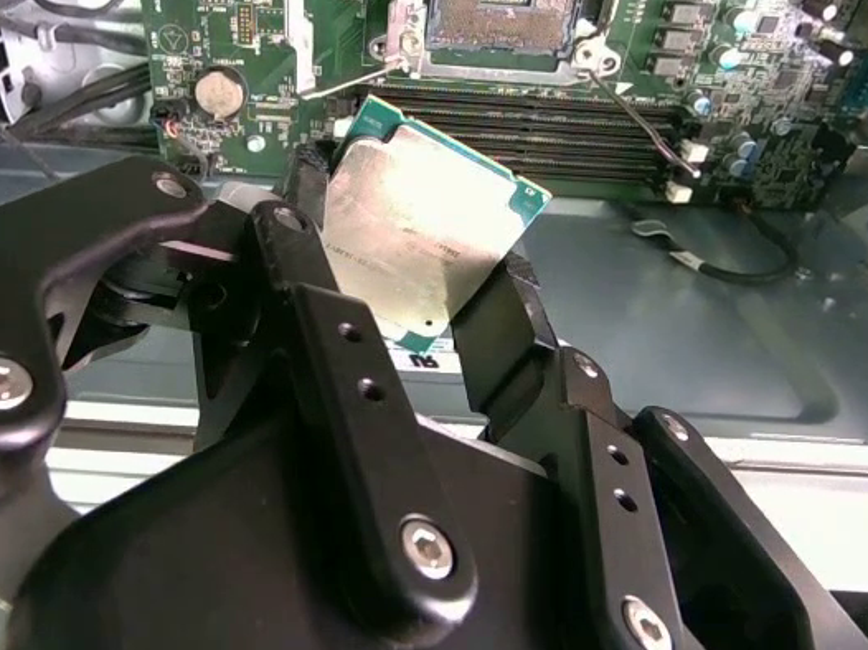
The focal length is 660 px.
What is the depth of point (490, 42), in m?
0.260
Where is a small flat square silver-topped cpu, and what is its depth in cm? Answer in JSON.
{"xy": [415, 225], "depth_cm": 14.4}
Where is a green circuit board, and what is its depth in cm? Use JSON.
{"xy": [231, 20], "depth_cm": 26.1}
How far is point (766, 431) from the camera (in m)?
0.197
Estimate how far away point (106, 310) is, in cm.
10.7
